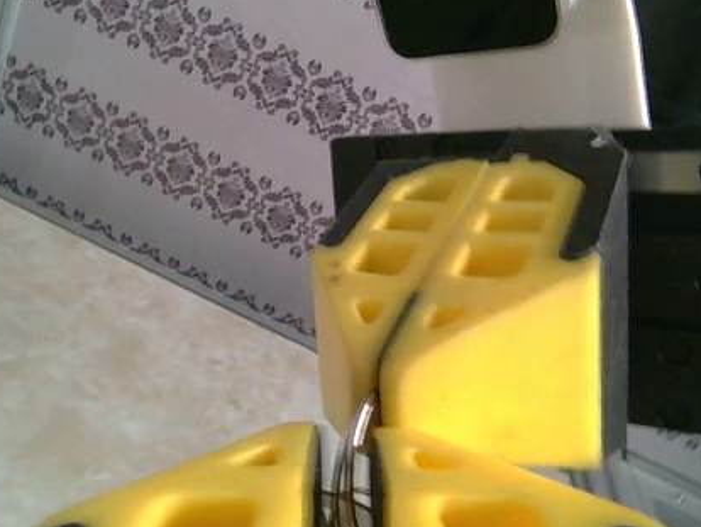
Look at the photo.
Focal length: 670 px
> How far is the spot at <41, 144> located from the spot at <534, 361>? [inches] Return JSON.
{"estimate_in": 28.8}
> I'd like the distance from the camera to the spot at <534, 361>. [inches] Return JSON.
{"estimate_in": 3.9}
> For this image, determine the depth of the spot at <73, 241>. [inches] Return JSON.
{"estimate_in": 25.1}
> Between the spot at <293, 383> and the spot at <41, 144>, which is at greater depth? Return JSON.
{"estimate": "spot at <41, 144>"}
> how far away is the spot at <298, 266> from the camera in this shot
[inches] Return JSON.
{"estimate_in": 28.6}
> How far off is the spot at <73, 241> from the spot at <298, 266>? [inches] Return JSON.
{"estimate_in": 9.0}
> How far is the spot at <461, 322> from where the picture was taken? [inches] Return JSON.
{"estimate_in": 3.8}
